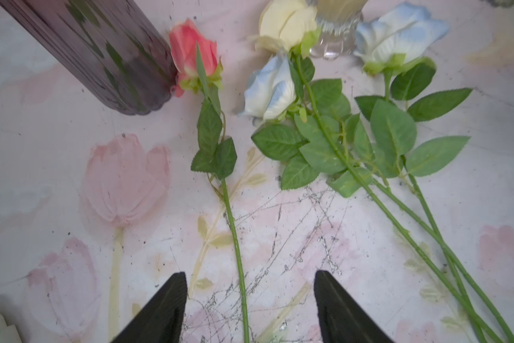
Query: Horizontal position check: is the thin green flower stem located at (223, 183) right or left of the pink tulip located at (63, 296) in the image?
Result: Right
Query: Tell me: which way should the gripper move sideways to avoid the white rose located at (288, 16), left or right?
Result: Left
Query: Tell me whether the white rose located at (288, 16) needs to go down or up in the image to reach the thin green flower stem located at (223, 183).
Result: Down
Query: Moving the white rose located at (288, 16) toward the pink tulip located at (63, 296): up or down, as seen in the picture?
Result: Down
